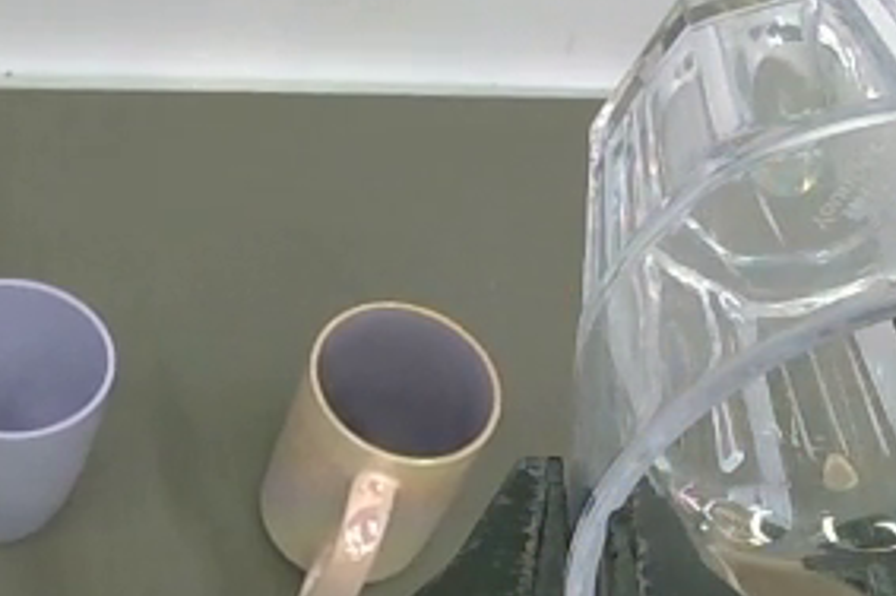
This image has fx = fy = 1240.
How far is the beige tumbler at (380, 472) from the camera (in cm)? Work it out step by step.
Real size: about 8.0 cm
Opposite edges: (287, 426), (449, 507)
Apparent size = sqrt((449 - 287)^2 + (507 - 426)^2) = 181 px
Distance = focal length * real size / apparent size = 1240 * 8.0 / 181 = 54.8 cm
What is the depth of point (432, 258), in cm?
76.0
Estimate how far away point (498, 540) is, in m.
0.114
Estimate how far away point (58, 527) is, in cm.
55.8
